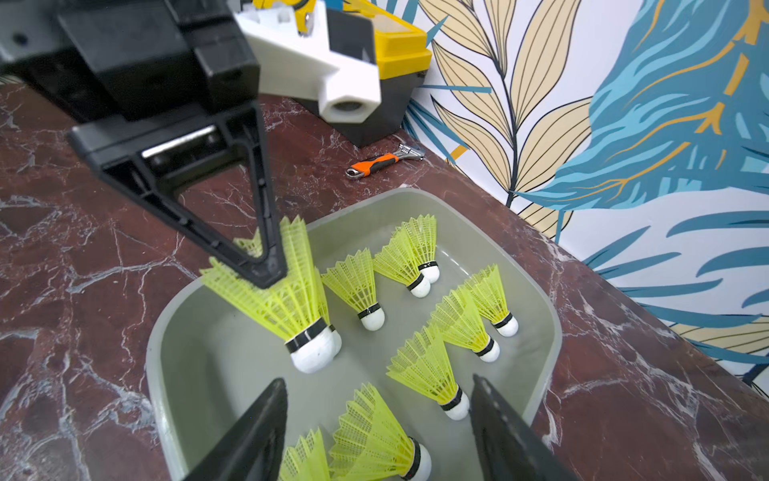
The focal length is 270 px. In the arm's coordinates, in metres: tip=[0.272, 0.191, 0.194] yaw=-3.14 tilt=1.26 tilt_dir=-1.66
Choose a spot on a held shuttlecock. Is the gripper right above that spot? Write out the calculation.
Held shuttlecock: at (292, 308)
Spot straight below the gripper: (322, 460)
Gap right in the picture: about -0.039 m
Gap up in the picture: about 0.050 m
Picture right, in the arm's axes = (cos(yaw), sin(yaw)) = (cos(-3.14), sin(-3.14)) = (-1.000, -0.002)
Picture up, in the arm's axes = (-sin(yaw), cos(yaw)) = (0.002, -1.000)
Move = gap right * picture right + gap up * picture up = -0.039 * (-1.000, -0.002) + 0.050 * (0.002, -1.000) = (0.039, -0.050) m
Goal = tip + move = (0.272, 0.191) + (0.039, -0.050) = (0.311, 0.141) m
Distance to move = sqrt(0.039^2 + (-0.050)^2) = 0.063 m
Lined up (within 0.02 m)? 0.063 >= 0.02, so no
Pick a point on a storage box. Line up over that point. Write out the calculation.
Storage box: at (543, 371)
Spot straight below the gripper: (322, 460)
Gap right in the picture: about 0.195 m
Gap up in the picture: about 0.067 m
Picture right, in the arm's axes = (cos(yaw), sin(yaw)) = (cos(-3.14), sin(-3.14)) = (-1.000, -0.002)
Picture up, in the arm's axes = (-sin(yaw), cos(yaw)) = (0.002, -1.000)
Move = gap right * picture right + gap up * picture up = 0.195 * (-1.000, -0.002) + 0.067 * (0.002, -1.000) = (-0.195, -0.067) m
Goal = tip + move = (0.272, 0.191) + (-0.195, -0.067) = (0.077, 0.124) m
Distance to move = sqrt((-0.195)^2 + (-0.067)^2) = 0.206 m
Lined up to begin with (within 0.02 m)? 0.206 >= 0.02, so no
